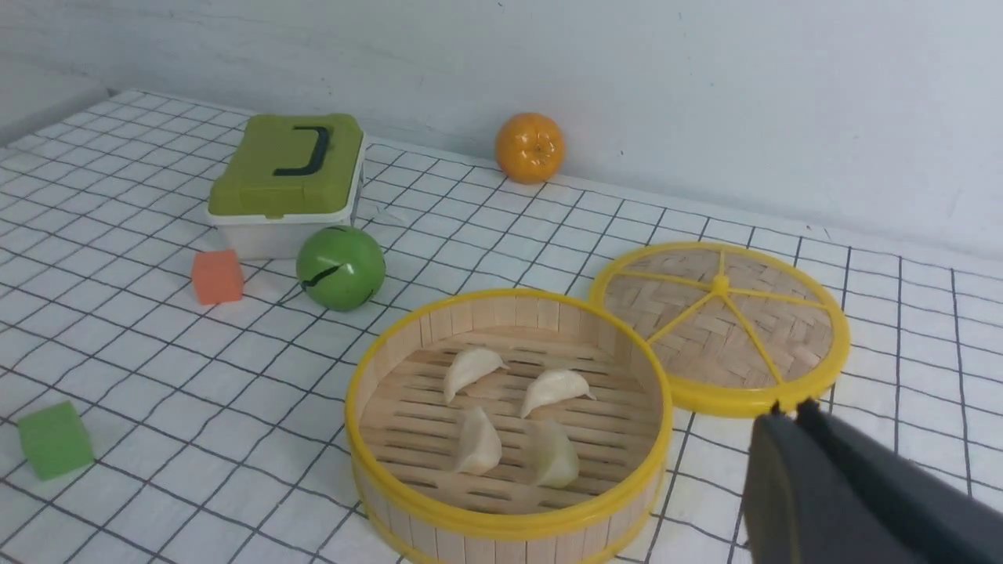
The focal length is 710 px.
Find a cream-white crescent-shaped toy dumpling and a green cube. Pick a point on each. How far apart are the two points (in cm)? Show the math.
Cream-white crescent-shaped toy dumpling: pixel (559, 385), depth ≈ 51.2 cm
Green cube: pixel (57, 449), depth ≈ 49.4 cm
Offset in the image plane ≈ 35.1 cm
Depth offset = 51.2 − 49.4 = 1.8 cm
Total distance = √(offset in the image plane² + depth offset²) = √(35.1² + 1.8²) = 35.1 cm
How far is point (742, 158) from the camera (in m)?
0.77
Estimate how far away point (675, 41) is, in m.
0.73
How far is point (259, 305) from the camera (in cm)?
65.6
